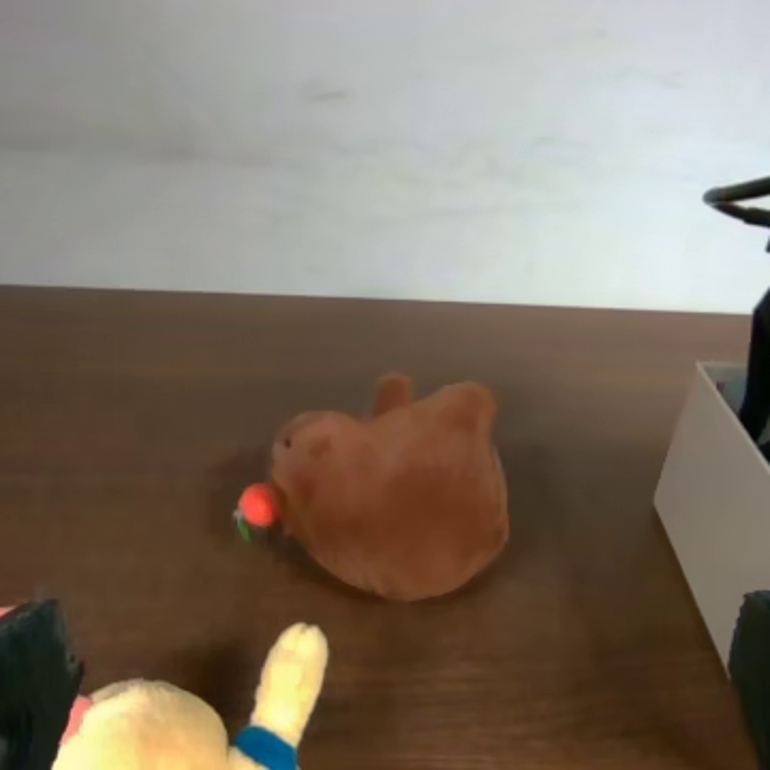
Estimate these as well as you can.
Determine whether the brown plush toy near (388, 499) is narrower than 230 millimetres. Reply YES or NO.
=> YES
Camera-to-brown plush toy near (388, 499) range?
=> About 297 millimetres.
